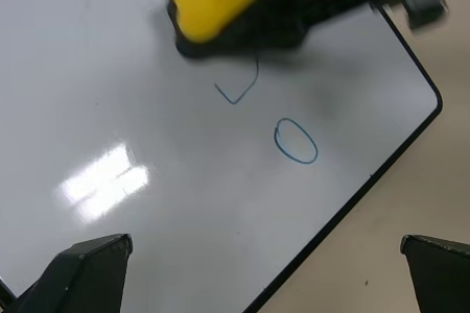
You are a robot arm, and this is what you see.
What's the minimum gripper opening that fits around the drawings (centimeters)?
2.7 centimeters
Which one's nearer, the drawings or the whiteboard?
the whiteboard
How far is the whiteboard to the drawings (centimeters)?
11.4 centimeters
